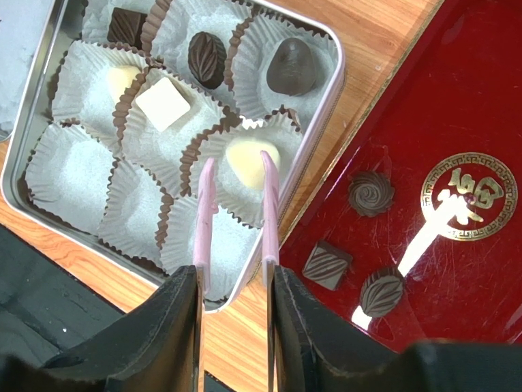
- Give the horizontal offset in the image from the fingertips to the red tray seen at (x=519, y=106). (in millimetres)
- Estimate: 171 millimetres to the right.
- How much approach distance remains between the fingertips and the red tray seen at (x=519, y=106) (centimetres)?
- Approximately 14 centimetres.
